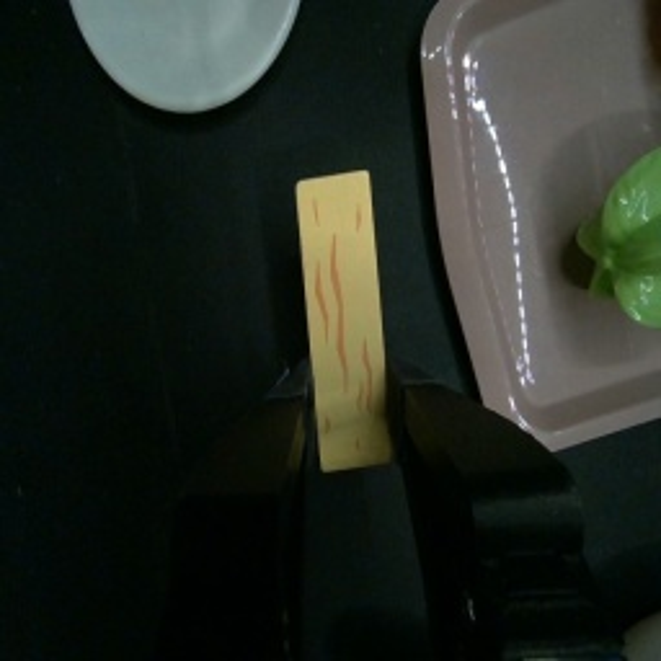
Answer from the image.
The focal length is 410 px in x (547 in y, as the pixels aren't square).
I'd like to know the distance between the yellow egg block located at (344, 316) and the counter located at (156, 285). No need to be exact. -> That's roughly 100 mm.
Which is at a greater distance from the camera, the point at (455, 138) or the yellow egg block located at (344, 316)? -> The point at (455, 138) lies farther out.
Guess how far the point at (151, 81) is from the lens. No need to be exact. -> Maybe 167 mm.
